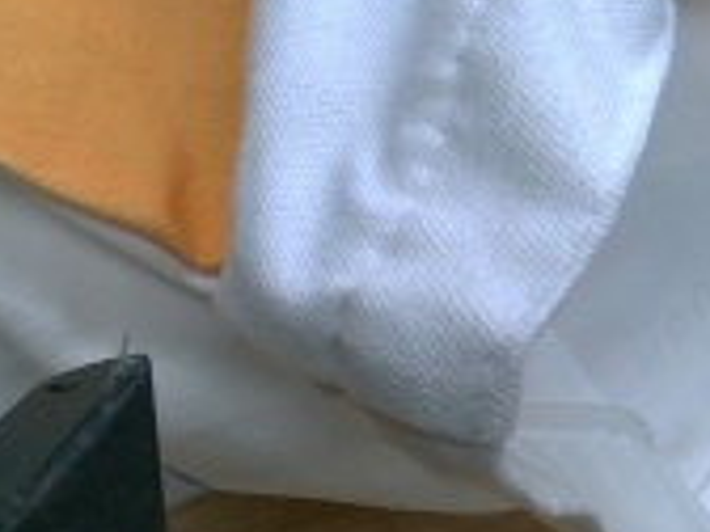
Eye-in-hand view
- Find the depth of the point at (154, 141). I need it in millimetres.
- 157 mm
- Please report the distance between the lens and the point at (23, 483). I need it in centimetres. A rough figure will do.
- 7 cm
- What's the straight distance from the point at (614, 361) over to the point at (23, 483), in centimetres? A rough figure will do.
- 18 cm
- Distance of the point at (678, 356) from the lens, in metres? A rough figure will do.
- 0.23 m
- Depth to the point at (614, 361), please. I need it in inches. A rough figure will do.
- 9 in
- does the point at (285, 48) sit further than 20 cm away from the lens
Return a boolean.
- false
